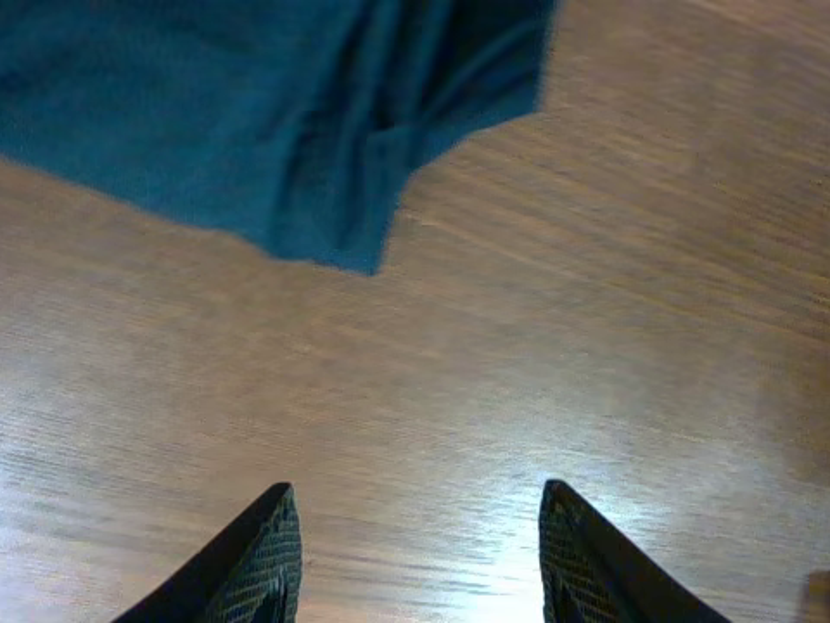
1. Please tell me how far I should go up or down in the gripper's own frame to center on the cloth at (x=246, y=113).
Up: 0.054 meters.
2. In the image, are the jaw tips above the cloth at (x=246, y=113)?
No.
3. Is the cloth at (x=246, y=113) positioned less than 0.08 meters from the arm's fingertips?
No.
